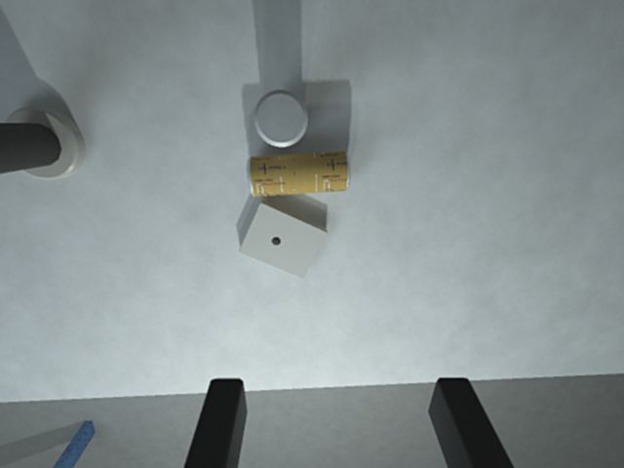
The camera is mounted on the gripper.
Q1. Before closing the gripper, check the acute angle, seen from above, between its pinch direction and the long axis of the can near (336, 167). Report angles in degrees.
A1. 3 deg.

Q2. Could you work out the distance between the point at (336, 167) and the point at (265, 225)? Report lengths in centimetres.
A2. 13 cm.

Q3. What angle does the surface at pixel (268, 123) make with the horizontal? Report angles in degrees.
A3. 0 deg.

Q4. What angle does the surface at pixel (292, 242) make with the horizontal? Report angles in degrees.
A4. 0 deg.

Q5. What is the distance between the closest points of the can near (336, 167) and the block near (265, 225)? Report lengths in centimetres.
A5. 1 cm.

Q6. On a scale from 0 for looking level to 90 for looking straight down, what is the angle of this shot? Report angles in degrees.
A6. 71 deg.

